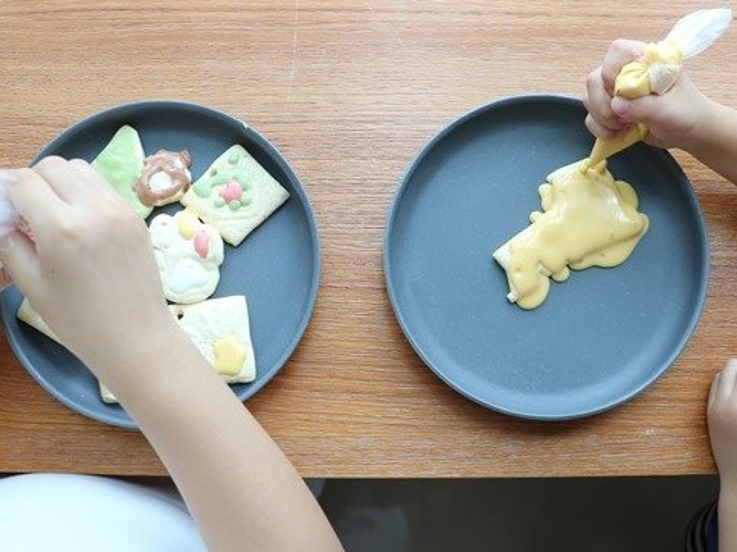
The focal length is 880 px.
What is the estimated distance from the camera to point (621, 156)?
837 mm

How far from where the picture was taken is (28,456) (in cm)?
77

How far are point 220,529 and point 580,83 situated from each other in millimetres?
518

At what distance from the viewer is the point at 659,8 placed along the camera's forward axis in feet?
2.80

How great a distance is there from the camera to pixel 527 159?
836 mm

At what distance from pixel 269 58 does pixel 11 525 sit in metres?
0.48

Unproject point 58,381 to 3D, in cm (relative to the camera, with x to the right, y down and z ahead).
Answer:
(-27, 9, 78)

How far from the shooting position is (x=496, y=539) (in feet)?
4.42

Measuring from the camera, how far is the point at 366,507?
1.34 metres

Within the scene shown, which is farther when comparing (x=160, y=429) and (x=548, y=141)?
(x=548, y=141)

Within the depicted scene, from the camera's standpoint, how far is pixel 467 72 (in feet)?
2.76

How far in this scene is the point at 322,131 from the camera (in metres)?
0.82

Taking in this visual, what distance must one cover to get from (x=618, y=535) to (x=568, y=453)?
0.65 meters

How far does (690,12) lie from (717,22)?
115 mm

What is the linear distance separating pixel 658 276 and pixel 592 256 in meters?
0.06

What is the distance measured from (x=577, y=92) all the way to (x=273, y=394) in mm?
400

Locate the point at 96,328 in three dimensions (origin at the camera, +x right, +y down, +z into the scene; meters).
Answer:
(-0.21, 0.04, 0.69)

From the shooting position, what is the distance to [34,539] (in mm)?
761

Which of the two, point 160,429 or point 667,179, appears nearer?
point 160,429

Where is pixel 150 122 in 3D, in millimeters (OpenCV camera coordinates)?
(-204, -143, 826)
